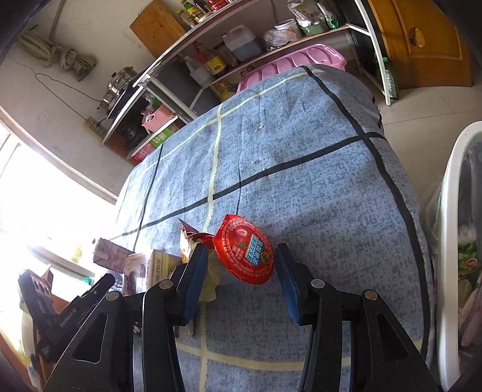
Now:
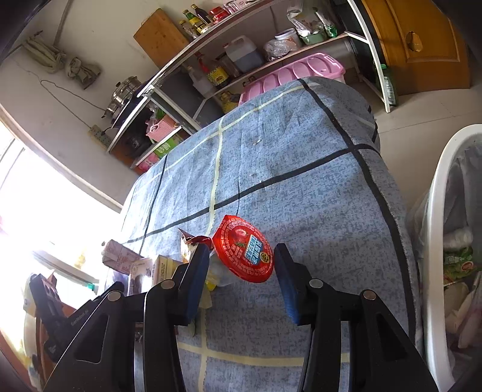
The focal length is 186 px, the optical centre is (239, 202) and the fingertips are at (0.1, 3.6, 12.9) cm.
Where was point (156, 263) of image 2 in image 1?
[151, 258]
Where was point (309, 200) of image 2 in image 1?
[319, 189]
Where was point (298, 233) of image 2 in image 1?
[308, 226]
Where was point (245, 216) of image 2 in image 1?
[247, 207]
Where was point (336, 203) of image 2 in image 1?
[349, 194]
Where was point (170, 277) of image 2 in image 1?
[168, 275]
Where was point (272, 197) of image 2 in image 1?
[277, 186]
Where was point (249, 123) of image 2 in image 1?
[249, 109]
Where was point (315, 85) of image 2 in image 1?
[319, 72]
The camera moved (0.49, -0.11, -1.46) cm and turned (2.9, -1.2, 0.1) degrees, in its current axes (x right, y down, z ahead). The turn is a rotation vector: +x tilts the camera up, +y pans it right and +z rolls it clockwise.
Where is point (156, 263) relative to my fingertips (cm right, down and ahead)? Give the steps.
Match in image 1: (151, 258)
Lens distortion: too large to triangulate
Depth ≈ 16.4 cm
Right of the camera ≈ -8.2 cm
Down from the camera ≈ 6.0 cm
From the fingertips = (right, down, depth) − fingertips = (-8.2, 6.0, 16.4) − (0.1, 3.6, 12.9) = (-8.3, 2.4, 3.5) cm
Between the fingers? no
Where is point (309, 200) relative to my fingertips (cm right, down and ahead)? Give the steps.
Match in image 1: (319, 189)
Lens distortion: too large to triangulate
Depth ≈ 13.8 cm
Right of the camera ≈ 5.5 cm
Down from the camera ≈ -0.2 cm
From the fingertips = (right, down, depth) − fingertips = (5.5, -0.2, 13.8) − (0.1, 3.6, 12.9) = (5.4, -3.8, 0.9) cm
Between the fingers? no
